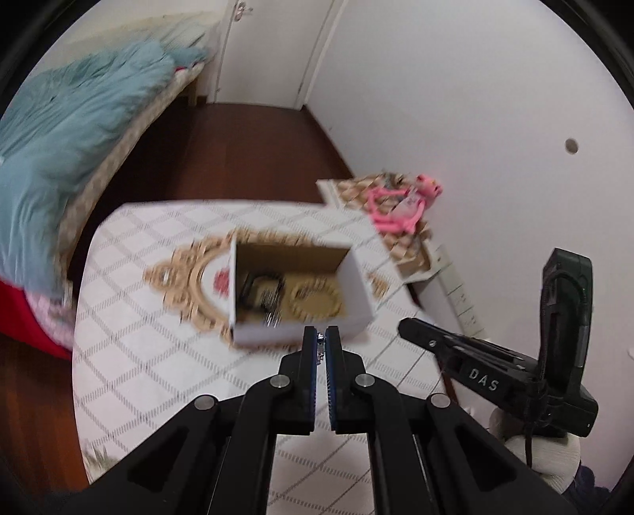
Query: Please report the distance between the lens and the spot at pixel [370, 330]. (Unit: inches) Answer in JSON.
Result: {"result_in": 14.8}
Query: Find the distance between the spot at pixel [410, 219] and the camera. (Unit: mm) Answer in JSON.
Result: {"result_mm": 806}
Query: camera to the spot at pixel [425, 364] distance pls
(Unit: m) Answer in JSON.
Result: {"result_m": 0.365}
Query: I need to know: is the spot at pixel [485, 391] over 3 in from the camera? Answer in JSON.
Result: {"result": true}
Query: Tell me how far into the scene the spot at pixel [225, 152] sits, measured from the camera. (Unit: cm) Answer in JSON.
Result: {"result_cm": 130.2}
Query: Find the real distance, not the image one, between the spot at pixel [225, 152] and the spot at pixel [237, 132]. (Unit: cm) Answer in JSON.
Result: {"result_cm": 32.9}
